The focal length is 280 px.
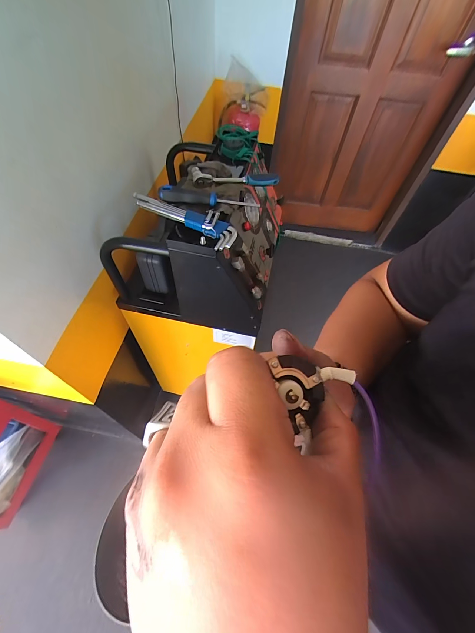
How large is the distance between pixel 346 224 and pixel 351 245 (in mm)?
143

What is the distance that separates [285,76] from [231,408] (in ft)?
5.759

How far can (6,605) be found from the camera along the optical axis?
910mm

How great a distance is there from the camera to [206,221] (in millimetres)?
493

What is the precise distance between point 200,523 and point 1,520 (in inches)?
49.22

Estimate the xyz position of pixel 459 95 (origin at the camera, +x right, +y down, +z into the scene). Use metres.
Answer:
(1.014, -1.013, 1.281)

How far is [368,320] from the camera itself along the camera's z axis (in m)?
0.342

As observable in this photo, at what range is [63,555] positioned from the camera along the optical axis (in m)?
0.986

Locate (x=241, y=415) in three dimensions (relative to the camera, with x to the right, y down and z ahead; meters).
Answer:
(0.001, 0.031, 0.086)

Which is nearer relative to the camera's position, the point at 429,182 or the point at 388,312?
the point at 388,312

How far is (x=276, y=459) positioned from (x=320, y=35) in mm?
1758

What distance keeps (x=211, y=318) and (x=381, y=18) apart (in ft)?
4.908

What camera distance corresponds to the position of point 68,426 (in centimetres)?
115.8

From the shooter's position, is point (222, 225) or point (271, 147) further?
point (271, 147)

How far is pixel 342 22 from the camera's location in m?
1.178

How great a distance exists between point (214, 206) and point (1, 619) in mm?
1449

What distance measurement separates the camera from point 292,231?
75.12 inches

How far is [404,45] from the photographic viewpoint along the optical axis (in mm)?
1208

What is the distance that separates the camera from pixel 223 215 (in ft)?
1.764

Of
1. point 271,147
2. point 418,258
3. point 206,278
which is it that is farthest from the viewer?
point 271,147

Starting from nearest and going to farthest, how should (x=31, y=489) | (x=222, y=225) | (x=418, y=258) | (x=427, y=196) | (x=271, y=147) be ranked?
(x=418, y=258)
(x=222, y=225)
(x=31, y=489)
(x=271, y=147)
(x=427, y=196)

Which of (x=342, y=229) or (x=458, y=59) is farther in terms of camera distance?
(x=342, y=229)

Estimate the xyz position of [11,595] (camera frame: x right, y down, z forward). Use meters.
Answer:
(-0.758, 0.935, 0.921)
